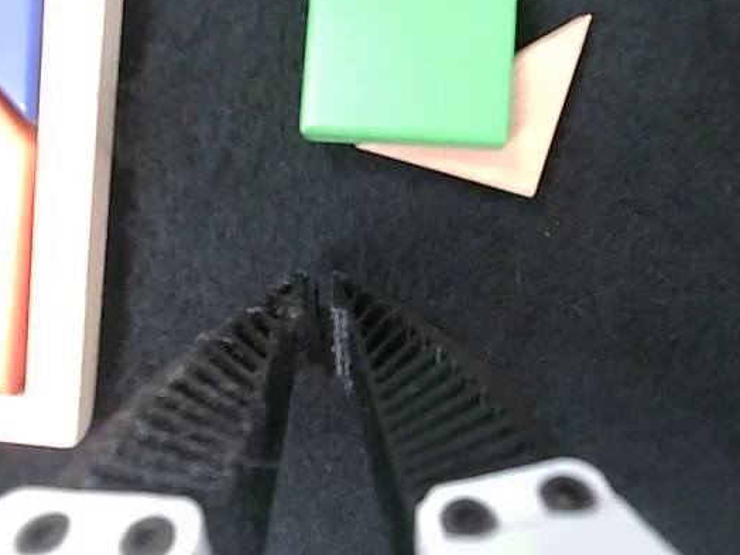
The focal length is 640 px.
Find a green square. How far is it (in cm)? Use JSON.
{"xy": [411, 26], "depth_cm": 10.7}
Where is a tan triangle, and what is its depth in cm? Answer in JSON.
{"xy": [545, 64], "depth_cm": 11.6}
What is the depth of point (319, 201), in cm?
12.6
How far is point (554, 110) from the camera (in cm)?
11.7
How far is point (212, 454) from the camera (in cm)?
8.5
